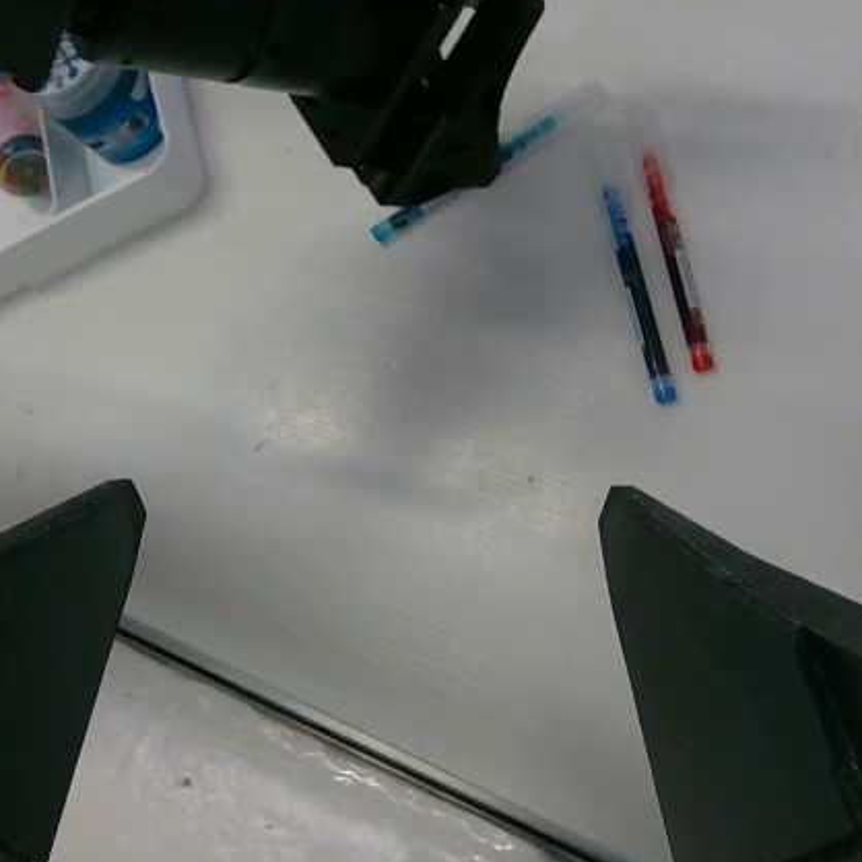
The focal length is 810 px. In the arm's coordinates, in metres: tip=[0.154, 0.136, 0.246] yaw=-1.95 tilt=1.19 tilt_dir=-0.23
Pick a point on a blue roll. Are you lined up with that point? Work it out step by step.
Blue roll: pixel (114, 108)
Going straight down, the gripper lands at: (572, 585)
Error right in the image ≈ -0.242 m
Error up in the image ≈ 0.275 m
Image right, in the arm's axes = (cos(yaw), sin(yaw)) = (cos(-1.95), sin(-1.95)) = (-0.370, -0.929)
Image up, in the arm's axes = (-sin(yaw), cos(yaw)) = (0.929, -0.370)
Move = error right × image right + error up × image up = -0.242 × (-0.370, -0.929) + 0.275 × (0.929, -0.370) = (0.345, 0.123) m
Target = tip + move = (0.154, 0.136) + (0.345, 0.123) = (0.499, 0.259) m
Length of the move = √(0.345² + 0.123²) = 0.366 m
Lined up (within 0.02 m)? 0.366 ≥ 0.02, so no
